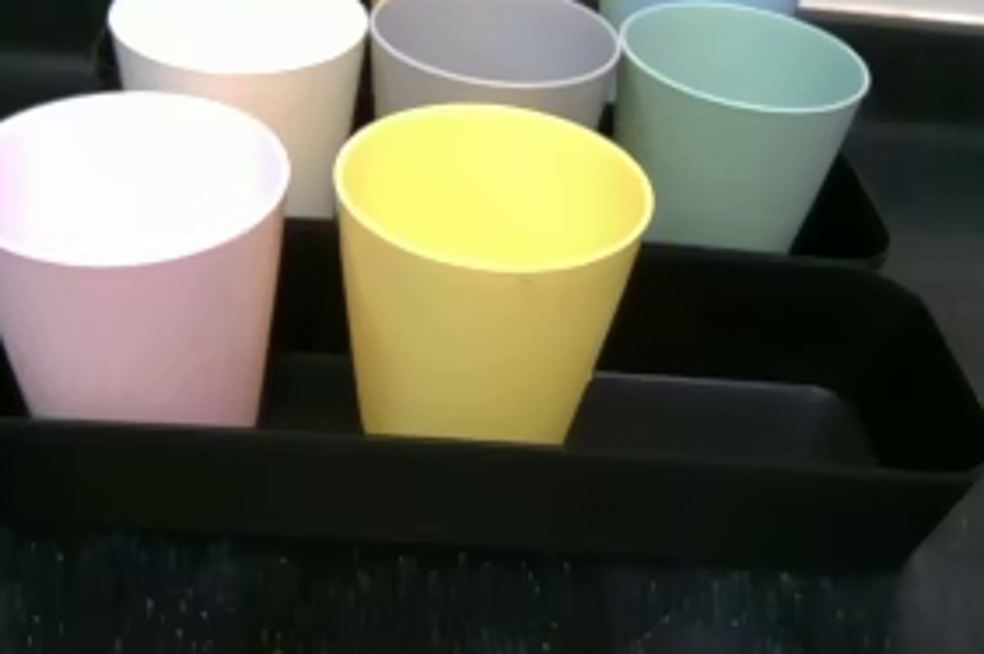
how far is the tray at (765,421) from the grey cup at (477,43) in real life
0.152 m.

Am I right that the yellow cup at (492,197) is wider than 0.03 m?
Yes.

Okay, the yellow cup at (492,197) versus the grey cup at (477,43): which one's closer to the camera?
The yellow cup.

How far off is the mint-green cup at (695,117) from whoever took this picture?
0.326 m.

